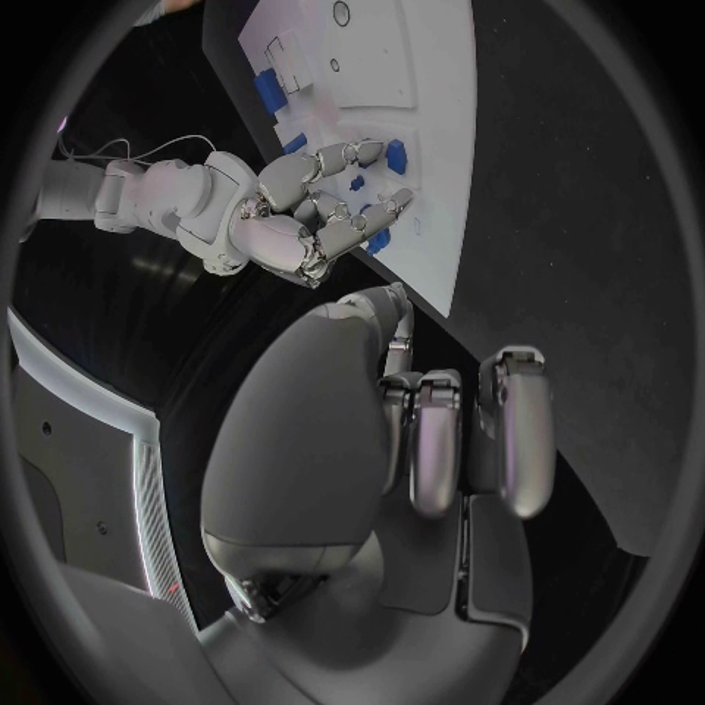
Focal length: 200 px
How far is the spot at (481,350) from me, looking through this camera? 27 cm.
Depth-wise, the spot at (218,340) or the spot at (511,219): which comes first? The spot at (511,219).
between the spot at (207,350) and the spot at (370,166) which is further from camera The spot at (207,350).
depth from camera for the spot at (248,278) 107 cm.
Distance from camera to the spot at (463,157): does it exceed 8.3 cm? Yes.
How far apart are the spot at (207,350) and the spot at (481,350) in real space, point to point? 135 cm.
